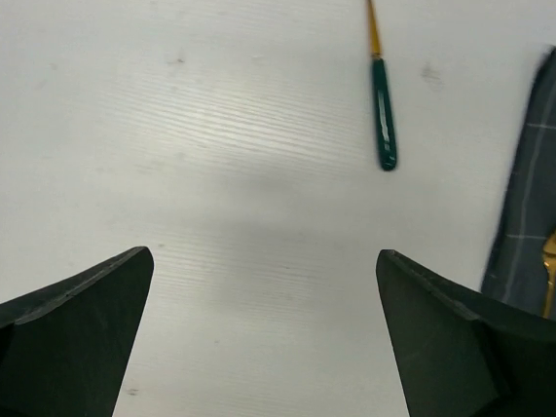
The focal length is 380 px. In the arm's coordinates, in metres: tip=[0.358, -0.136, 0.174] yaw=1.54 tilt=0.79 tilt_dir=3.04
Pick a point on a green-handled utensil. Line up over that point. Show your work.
Green-handled utensil: at (385, 108)
Spot straight below the gripper: (257, 215)
Gap right in the picture ≈ 0.097 m
Gap up in the picture ≈ 0.082 m
Picture right, in the arm's axes = (cos(yaw), sin(yaw)) = (cos(1.54), sin(1.54)) = (0.031, 1.000)
Picture up, in the arm's axes = (-sin(yaw), cos(yaw)) = (-1.000, 0.031)
Move = gap right × picture right + gap up × picture up = 0.097 × (0.031, 1.000) + 0.082 × (-1.000, 0.031) = (-0.079, 0.100) m
New position = tip + move = (0.358, -0.136) + (-0.079, 0.100) = (0.279, -0.036) m
Distance to move = √((-0.079)² + 0.100²) = 0.127 m
Lined up to begin with (within 0.02 m)? 0.127 ≥ 0.02, so no
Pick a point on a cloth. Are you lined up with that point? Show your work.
Cloth: at (551, 181)
Spot straight below the gripper: (257, 215)
Gap right in the picture ≈ 0.234 m
Gap up in the picture ≈ 0.028 m
Picture right, in the arm's axes = (cos(yaw), sin(yaw)) = (cos(1.54), sin(1.54)) = (0.031, 1.000)
Picture up, in the arm's axes = (-sin(yaw), cos(yaw)) = (-1.000, 0.031)
Move = gap right × picture right + gap up × picture up = 0.234 × (0.031, 1.000) + 0.028 × (-1.000, 0.031) = (-0.021, 0.235) m
New position = tip + move = (0.358, -0.136) + (-0.021, 0.235) = (0.337, 0.099) m
Distance to move = √((-0.021)² + 0.235²) = 0.236 m
Lined up (within 0.02 m)? 0.236 ≥ 0.02, so no
